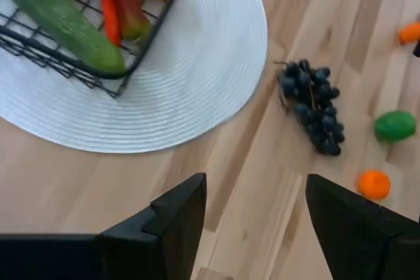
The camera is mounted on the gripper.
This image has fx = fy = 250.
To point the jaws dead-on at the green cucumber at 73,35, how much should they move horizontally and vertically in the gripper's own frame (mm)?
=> left by 183mm, up by 72mm
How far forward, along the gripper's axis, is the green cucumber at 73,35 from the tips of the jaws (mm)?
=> 186mm
